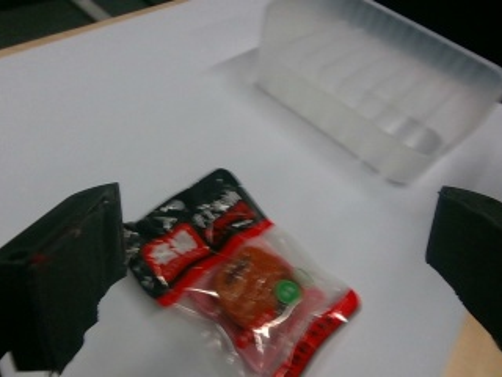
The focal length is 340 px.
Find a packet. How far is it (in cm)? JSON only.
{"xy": [218, 263], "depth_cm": 24.1}
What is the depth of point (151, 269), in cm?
23.2
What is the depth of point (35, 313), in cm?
6.0
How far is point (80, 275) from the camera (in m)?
0.07
